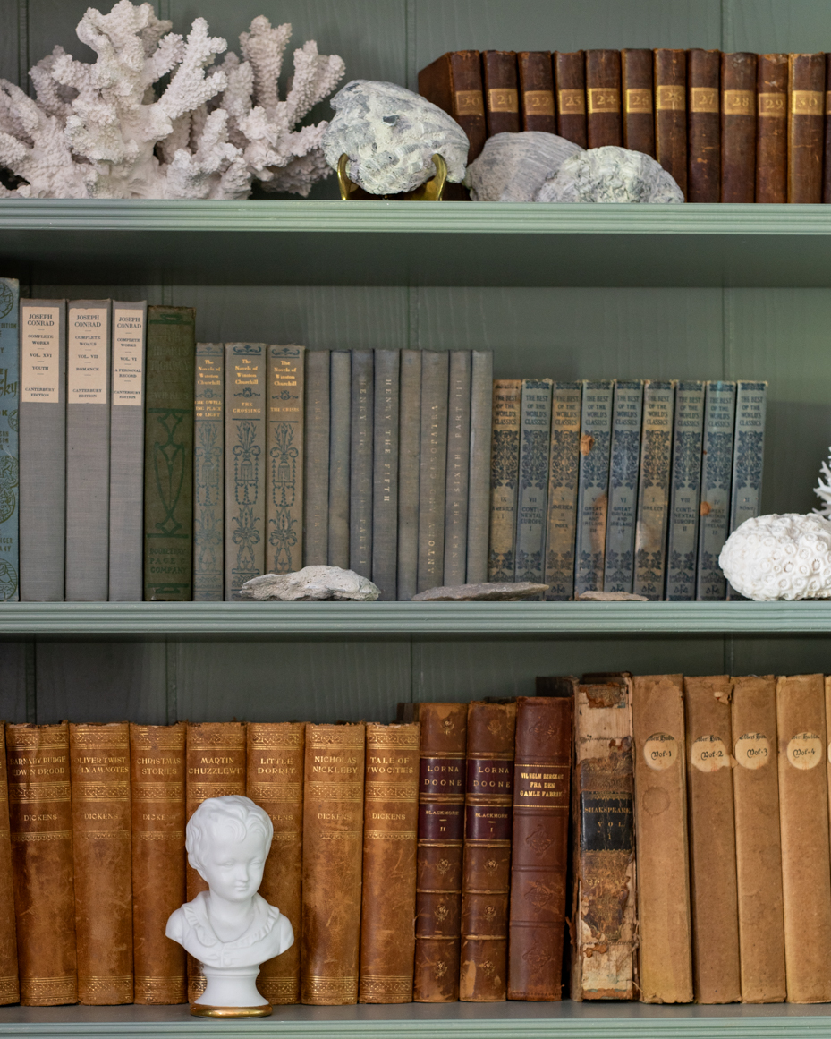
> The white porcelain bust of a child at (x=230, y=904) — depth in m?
About 1.081 meters.
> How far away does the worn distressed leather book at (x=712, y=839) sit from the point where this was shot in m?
About 1.122 meters.
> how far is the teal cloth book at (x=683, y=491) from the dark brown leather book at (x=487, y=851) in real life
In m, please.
About 0.303 meters.
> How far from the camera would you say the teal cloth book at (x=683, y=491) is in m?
About 1.206 meters.
